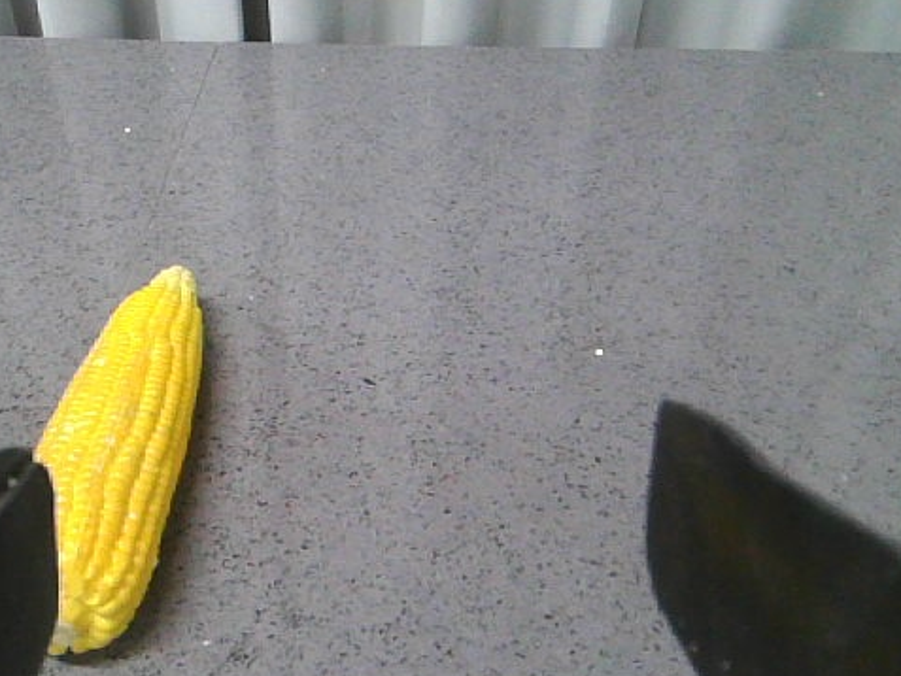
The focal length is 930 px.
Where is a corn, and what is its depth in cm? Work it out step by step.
Location: (112, 444)
Edges: (40, 440), (176, 475)
Span in pixels = √((176 − 40)² + (475 − 440)²) = 140 px
True span ≈ 4.8 cm
Depth = focal length × true span ÷ span in pixels = 930 × 4.8 ÷ 140 = 31.9 cm
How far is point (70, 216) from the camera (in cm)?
51.4
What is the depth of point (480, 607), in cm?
32.2
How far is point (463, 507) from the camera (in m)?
0.355
